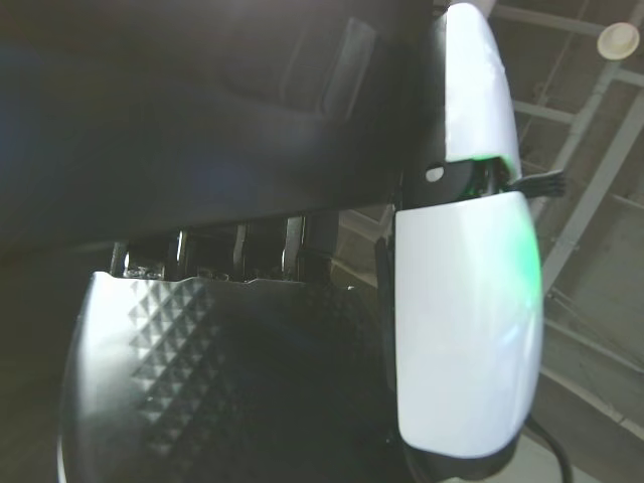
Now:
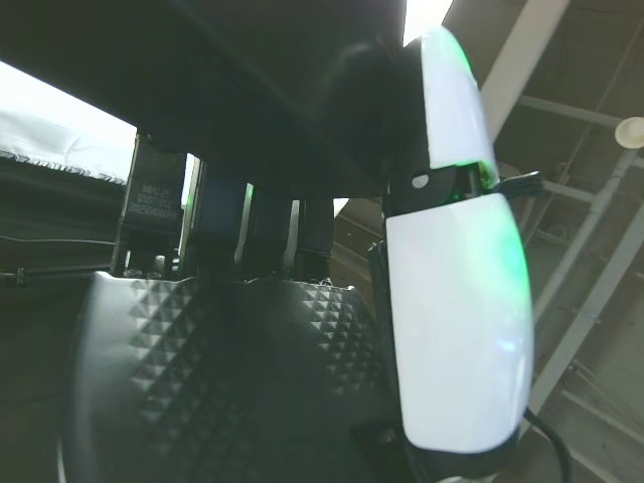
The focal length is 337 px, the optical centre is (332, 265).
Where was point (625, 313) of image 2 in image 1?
[602, 237]
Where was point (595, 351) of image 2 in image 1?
[572, 277]
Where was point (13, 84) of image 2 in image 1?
out of view
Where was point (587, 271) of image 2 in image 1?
[566, 197]
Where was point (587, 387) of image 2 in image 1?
[564, 313]
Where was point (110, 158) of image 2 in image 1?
out of view
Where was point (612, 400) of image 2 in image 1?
[588, 323]
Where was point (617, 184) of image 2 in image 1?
[598, 101]
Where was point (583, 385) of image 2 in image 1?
[560, 311]
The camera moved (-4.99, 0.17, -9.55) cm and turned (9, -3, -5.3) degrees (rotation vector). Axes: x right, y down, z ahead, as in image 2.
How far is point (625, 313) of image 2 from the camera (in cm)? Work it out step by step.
Same point in image 1: (602, 237)
Lens distortion: too large to triangulate
Depth ~ 201.6 cm
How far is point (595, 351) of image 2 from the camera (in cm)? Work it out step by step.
Same point in image 1: (572, 277)
Lens distortion: too large to triangulate
Depth ~ 204.6 cm
